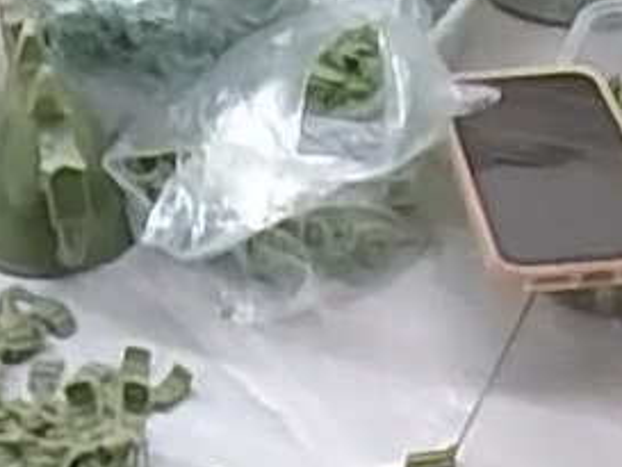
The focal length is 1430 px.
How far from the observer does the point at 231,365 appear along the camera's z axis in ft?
1.976

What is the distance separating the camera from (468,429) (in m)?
0.568

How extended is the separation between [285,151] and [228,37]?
0.115 m

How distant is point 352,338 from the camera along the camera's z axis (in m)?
0.617

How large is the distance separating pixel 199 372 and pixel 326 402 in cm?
5.6

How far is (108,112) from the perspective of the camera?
667mm

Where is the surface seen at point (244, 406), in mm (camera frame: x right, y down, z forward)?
(-27, 71, 583)

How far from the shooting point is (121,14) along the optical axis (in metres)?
0.648

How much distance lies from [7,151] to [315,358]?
6.53 inches

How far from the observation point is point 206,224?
0.585m

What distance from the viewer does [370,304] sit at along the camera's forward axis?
2.076 ft

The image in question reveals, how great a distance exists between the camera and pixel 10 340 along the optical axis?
606 mm

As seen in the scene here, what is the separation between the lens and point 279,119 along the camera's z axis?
0.582 m

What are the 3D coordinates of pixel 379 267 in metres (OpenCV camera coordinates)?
(0.031, 0.015, 0.642)

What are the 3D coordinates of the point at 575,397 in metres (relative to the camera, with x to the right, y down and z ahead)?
(0.107, 0.066, 0.583)
